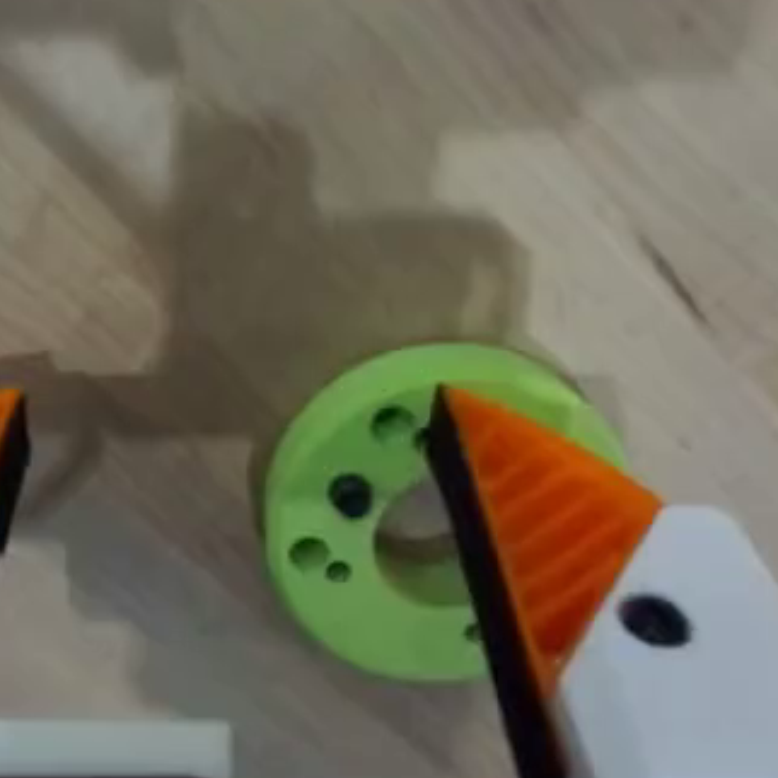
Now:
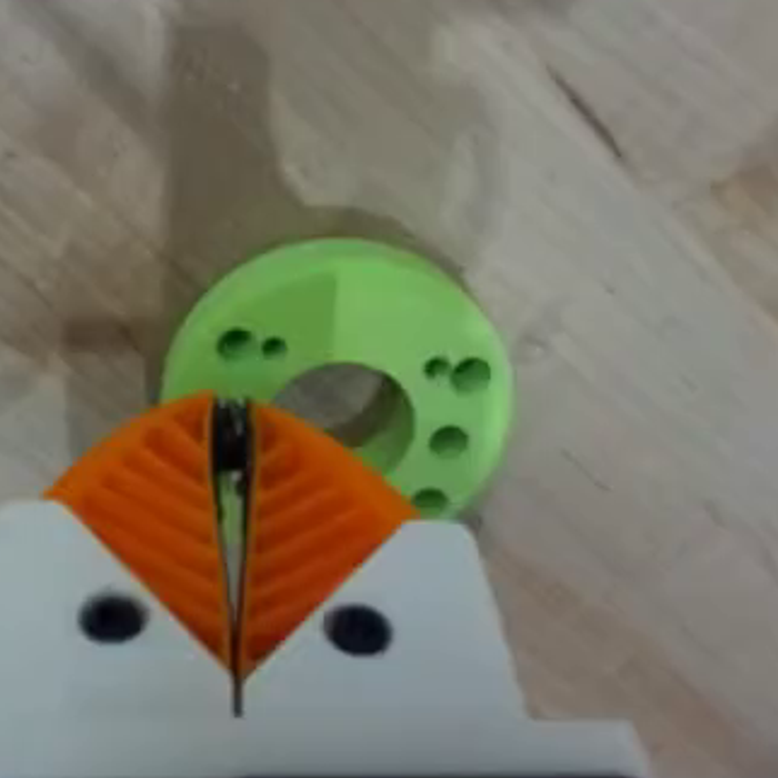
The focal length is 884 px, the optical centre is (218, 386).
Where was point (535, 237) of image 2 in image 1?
[611, 391]
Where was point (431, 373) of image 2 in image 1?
hidden
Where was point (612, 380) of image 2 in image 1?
hidden
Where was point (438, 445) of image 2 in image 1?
hidden
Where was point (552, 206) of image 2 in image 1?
[630, 362]
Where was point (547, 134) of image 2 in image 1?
[631, 292]
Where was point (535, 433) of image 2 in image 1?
hidden
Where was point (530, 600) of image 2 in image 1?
hidden
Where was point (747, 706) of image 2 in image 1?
out of view
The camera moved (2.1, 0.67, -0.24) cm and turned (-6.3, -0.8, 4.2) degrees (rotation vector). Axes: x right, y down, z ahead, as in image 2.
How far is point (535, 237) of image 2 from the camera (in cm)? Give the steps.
Match in image 1: (611, 391)
Lens distortion: small
Corrected for the turn = (611, 391) rotated by (6.3, 0.8, -4.2) degrees = (625, 264)
Parallax in x = 625 − 535 = 90 px
Pixels from centre = 625 − 218 = 407 px
Depth = (focal length × move right − pixels from centre × move ahead) ÷ parallax = (884 × 2.1 − 407 × (-0.24)) ÷ 90 = (1856.4 − (-97.68)) ÷ 90 = 1954.08 ÷ 90 = 21.7 cm
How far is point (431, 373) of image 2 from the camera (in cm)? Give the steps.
Match in image 1: hidden, so can't triangulate
Depth ≈ 21.6 cm
